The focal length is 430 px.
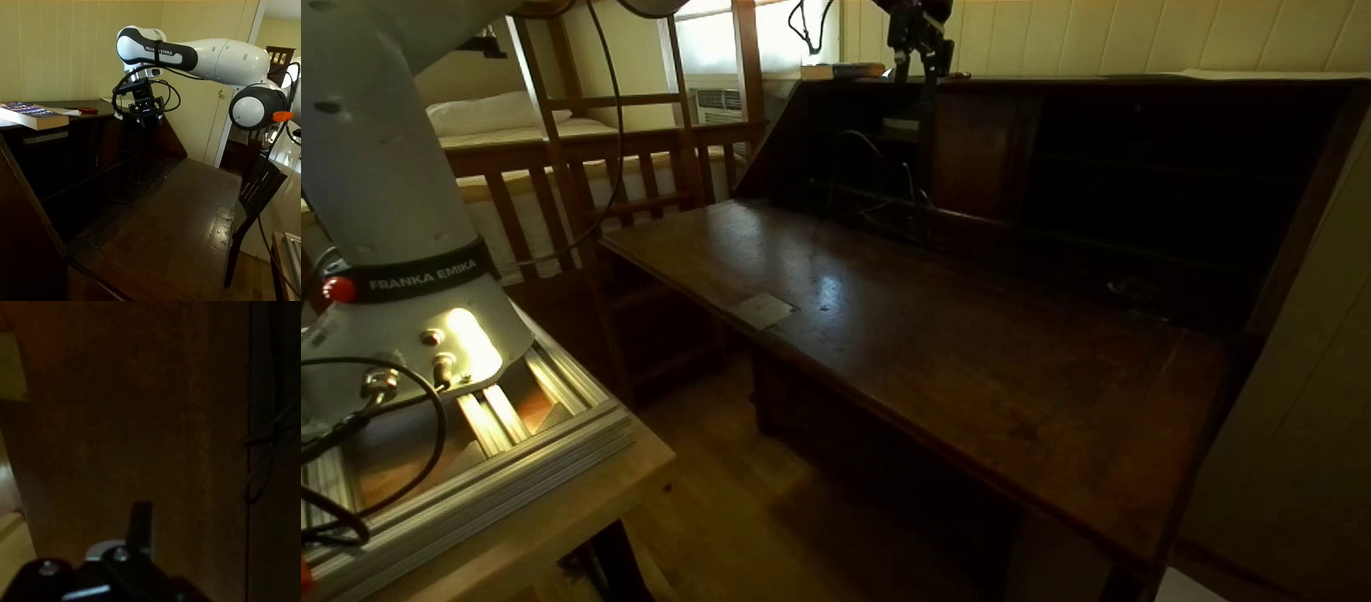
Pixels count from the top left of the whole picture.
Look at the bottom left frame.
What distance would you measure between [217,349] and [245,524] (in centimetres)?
18.8

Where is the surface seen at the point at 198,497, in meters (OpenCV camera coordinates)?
(0.052, 0.050, 0.469)

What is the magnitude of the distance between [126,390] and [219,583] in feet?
0.836

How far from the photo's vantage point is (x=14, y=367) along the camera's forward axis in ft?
1.661

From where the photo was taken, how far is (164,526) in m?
0.511

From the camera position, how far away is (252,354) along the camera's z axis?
1.231 feet

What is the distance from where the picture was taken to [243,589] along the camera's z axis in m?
0.499

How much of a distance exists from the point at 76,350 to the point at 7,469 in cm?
136.8

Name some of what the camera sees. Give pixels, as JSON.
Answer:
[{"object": "black cable", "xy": [277, 425]}]

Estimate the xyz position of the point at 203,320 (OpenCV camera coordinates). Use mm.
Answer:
(47, -115, 382)

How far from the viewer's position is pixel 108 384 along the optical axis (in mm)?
457

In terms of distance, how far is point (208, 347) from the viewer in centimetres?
39.1

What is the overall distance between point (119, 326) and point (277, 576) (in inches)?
12.29

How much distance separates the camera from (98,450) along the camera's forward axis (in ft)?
1.653

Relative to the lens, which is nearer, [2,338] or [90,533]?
[2,338]

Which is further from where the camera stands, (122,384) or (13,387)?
(13,387)

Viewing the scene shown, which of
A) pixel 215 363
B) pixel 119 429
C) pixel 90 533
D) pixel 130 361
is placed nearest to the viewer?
pixel 215 363

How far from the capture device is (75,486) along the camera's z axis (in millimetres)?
549
